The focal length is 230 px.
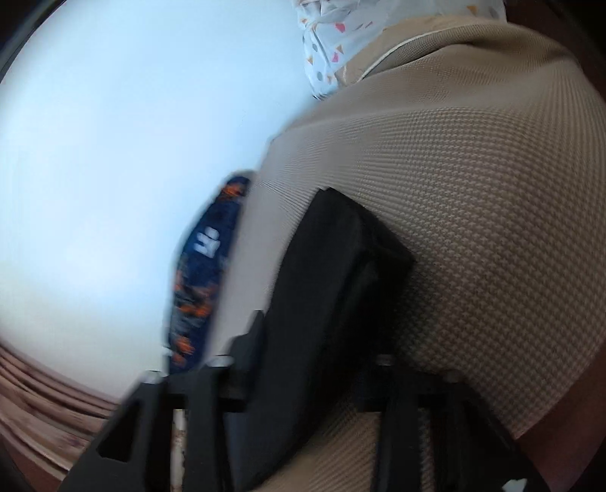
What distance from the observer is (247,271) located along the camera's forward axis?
413mm

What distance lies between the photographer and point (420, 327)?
0.323 ft

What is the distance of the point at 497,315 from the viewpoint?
0.214ft

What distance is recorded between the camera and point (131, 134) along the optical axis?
48.6 centimetres

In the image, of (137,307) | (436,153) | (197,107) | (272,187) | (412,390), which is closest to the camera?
(412,390)

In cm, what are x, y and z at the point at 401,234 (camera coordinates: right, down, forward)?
(5.8, -1.2, 12.7)

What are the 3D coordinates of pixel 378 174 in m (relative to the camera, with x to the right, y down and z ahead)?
(0.057, -0.061, 0.160)

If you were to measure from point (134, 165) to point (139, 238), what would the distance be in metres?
0.243

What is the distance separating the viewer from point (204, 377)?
0.217 feet

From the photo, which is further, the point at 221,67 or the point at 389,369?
the point at 221,67

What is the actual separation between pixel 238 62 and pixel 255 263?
0.609 m

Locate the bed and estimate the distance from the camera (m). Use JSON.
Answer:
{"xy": [474, 227], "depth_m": 0.084}

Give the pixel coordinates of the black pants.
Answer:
(333, 288)

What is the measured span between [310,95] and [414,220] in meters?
0.679

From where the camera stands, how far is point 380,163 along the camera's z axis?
0.525ft

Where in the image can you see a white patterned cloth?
(330, 42)

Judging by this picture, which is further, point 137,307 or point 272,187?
point 137,307

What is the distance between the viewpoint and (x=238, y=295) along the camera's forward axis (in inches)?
16.84

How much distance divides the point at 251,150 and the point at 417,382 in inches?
27.50

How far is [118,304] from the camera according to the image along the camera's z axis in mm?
696
